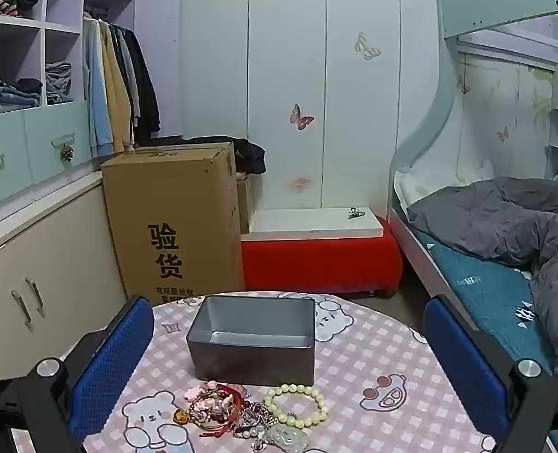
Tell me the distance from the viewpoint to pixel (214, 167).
1037 mm
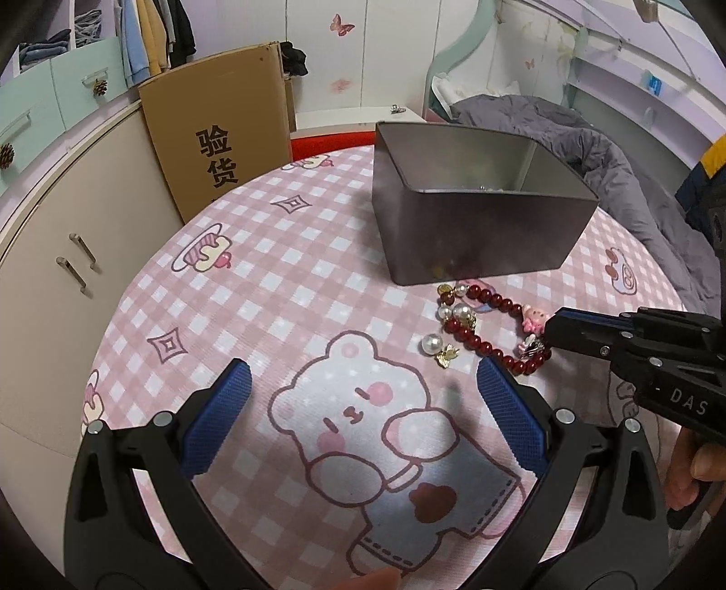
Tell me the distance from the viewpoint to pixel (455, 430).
115 mm
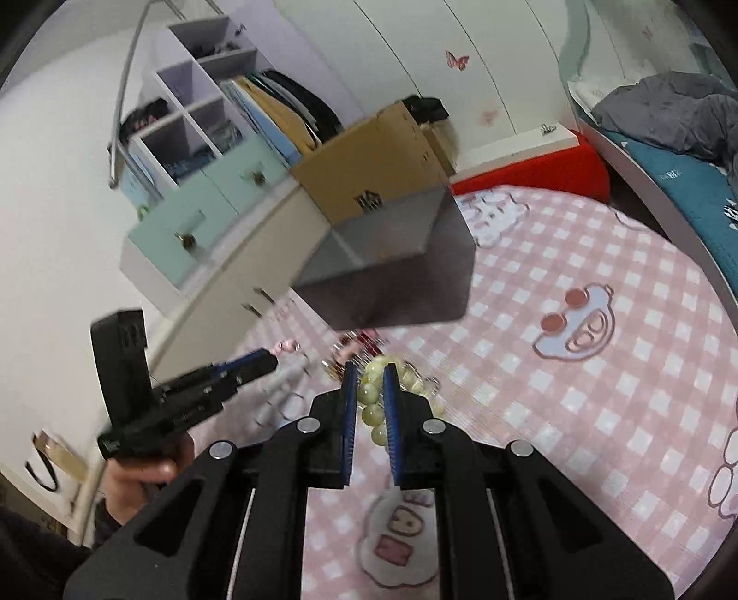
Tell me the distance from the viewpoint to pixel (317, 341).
295 mm
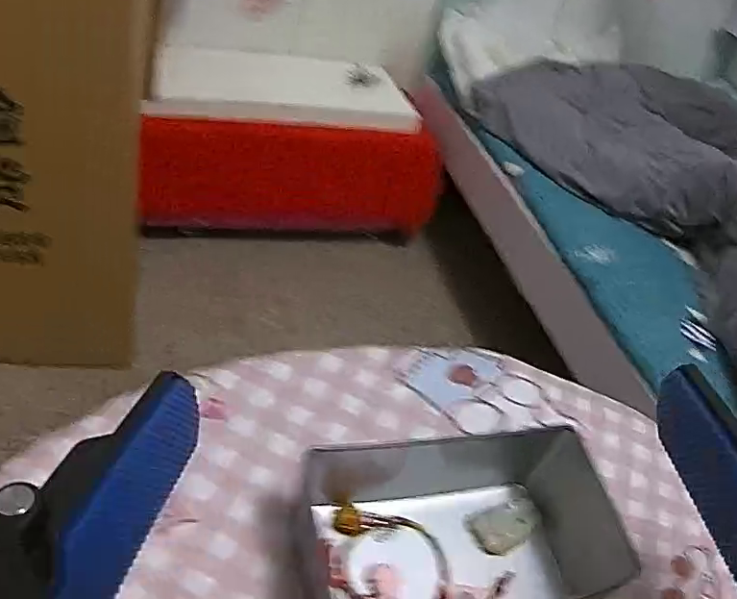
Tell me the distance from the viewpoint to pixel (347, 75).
1473 mm
